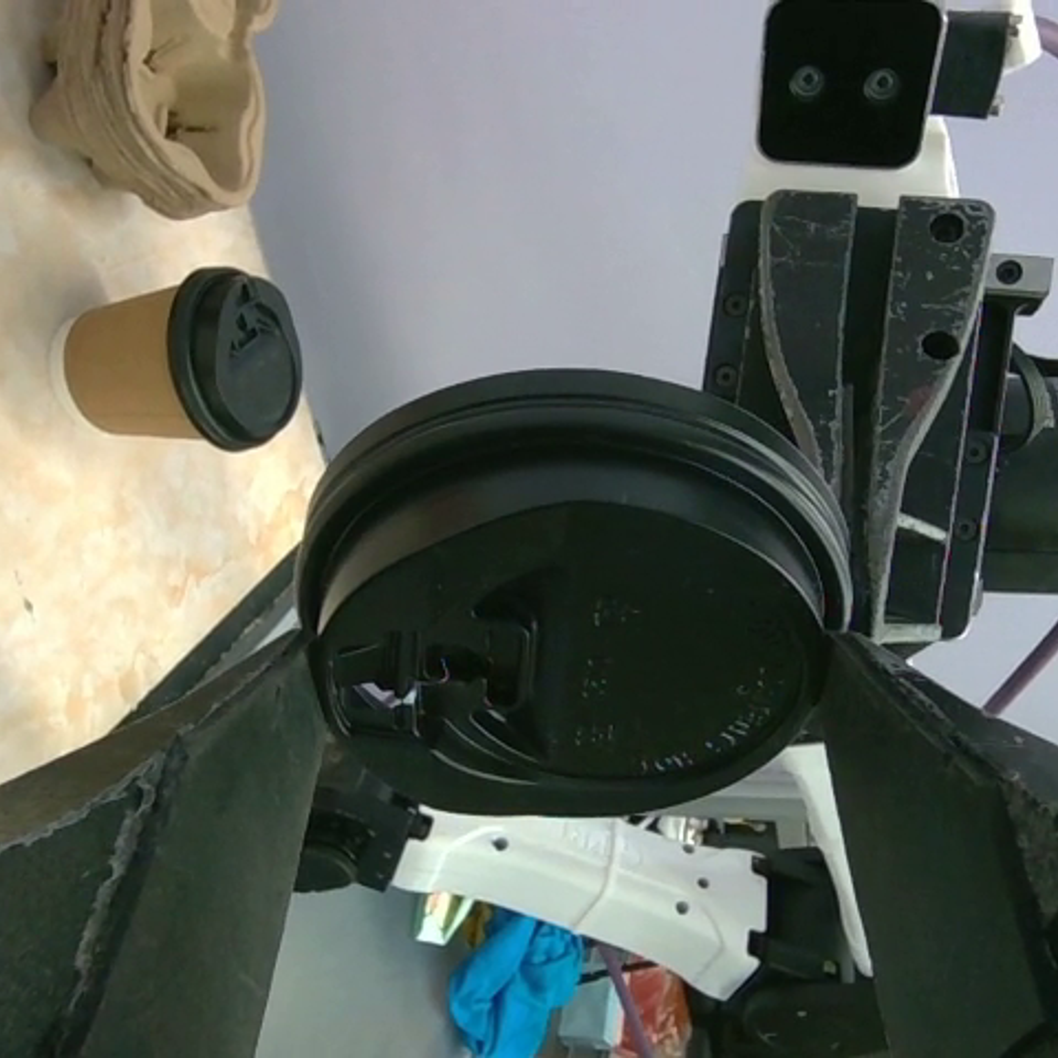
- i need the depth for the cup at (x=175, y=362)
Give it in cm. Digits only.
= 43.3
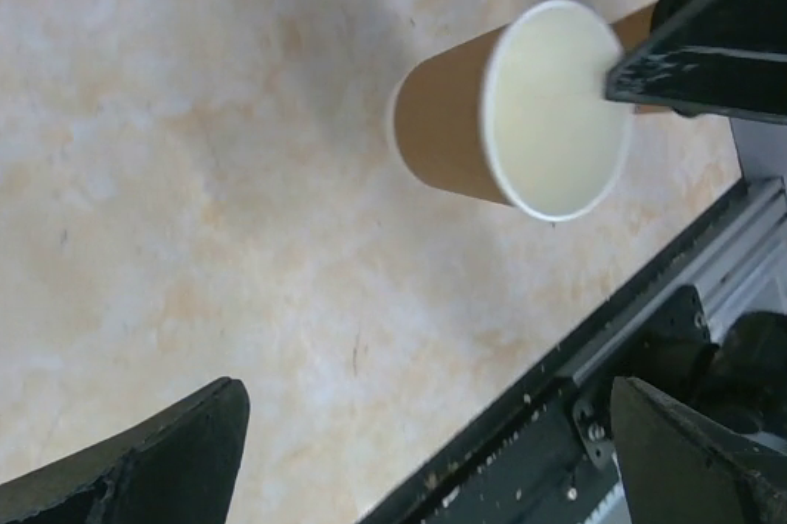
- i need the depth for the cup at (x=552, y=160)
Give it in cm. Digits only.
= 28.9
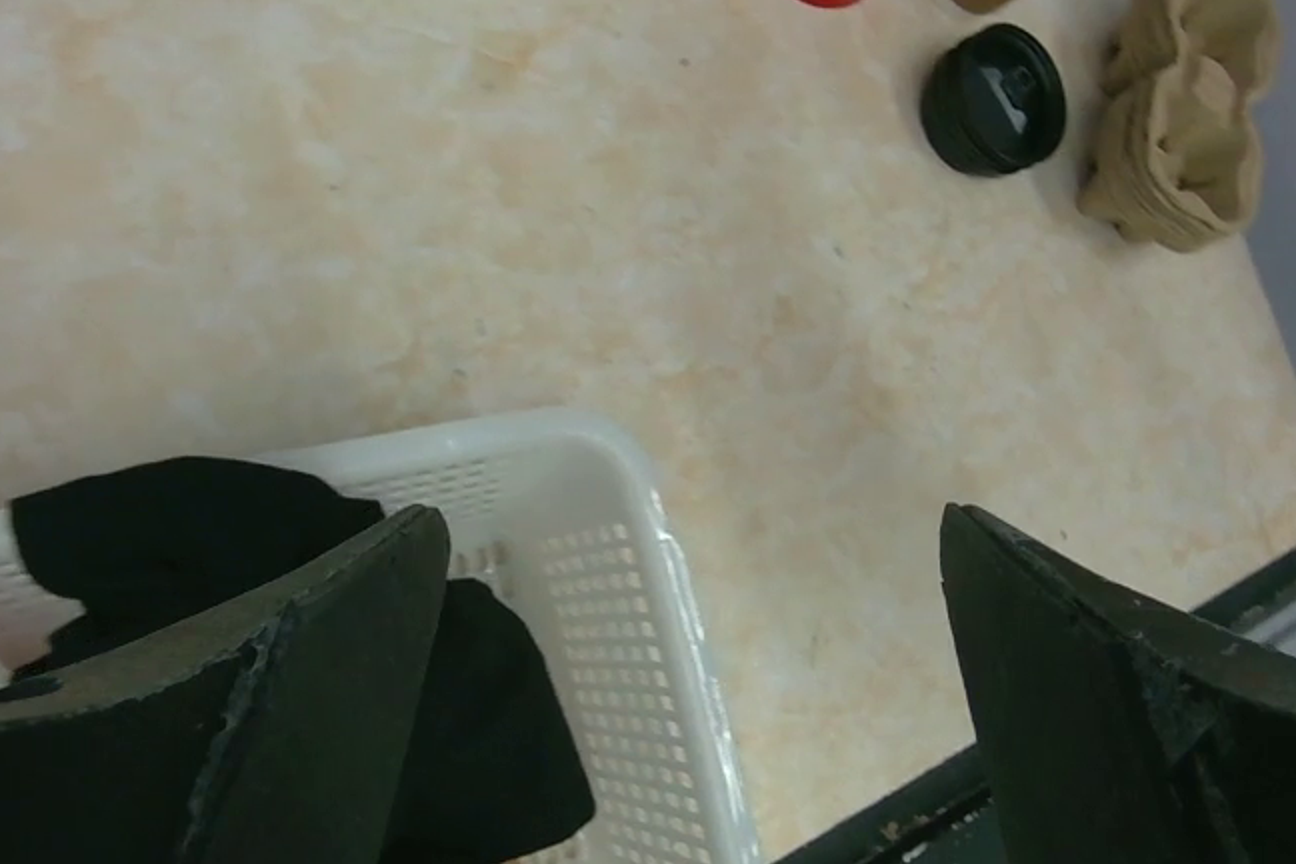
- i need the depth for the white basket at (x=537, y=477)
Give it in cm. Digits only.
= 36.8
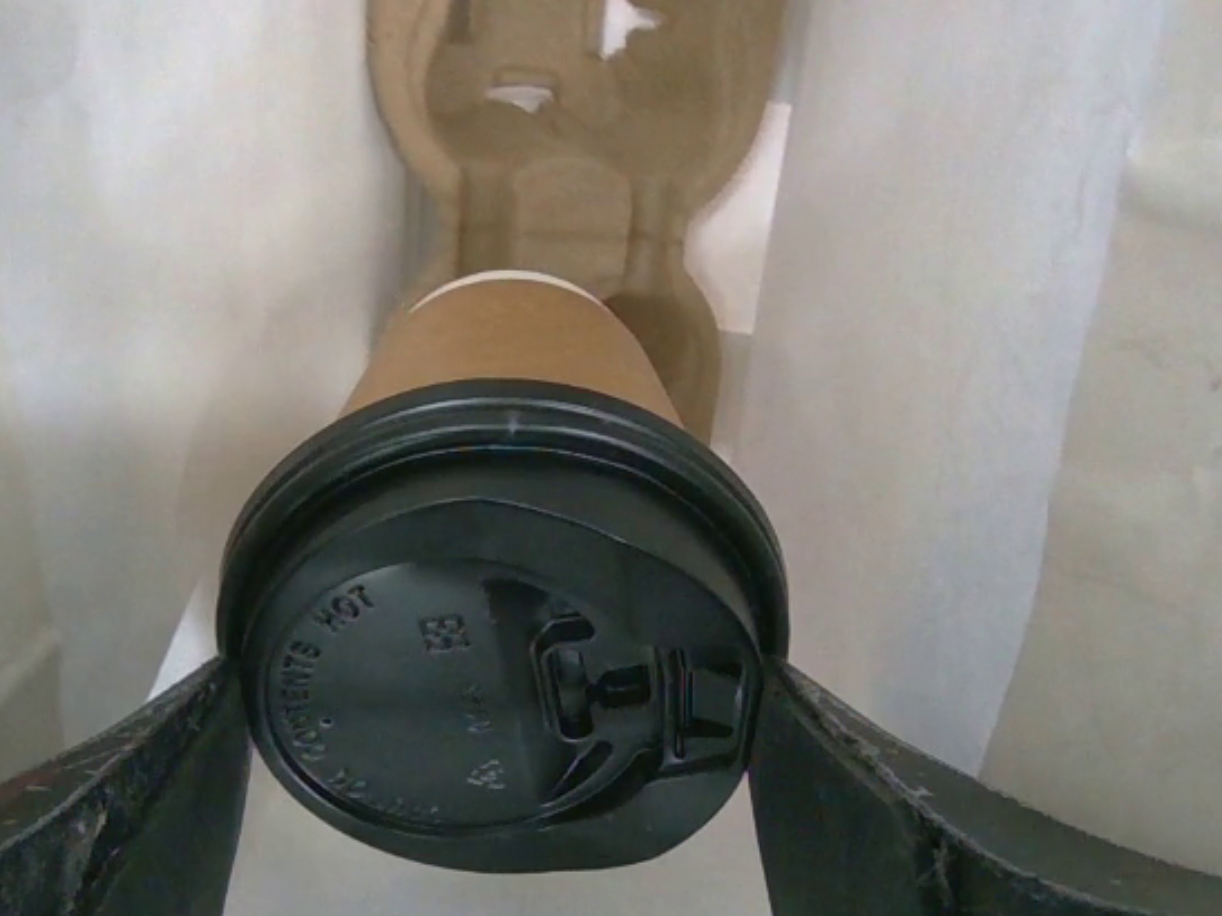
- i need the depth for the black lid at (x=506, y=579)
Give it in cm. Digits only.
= 12.6
